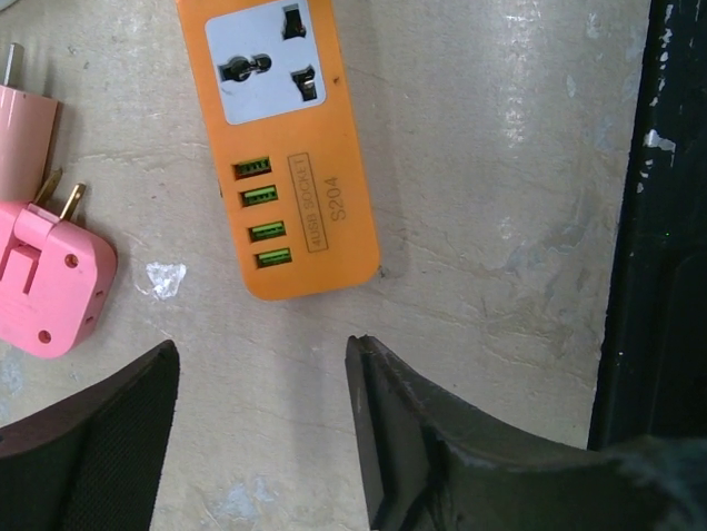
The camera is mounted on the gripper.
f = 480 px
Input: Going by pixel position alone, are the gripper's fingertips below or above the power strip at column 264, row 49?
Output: below
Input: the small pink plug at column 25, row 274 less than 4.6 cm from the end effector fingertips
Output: no
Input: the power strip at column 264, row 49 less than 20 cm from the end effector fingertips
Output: yes
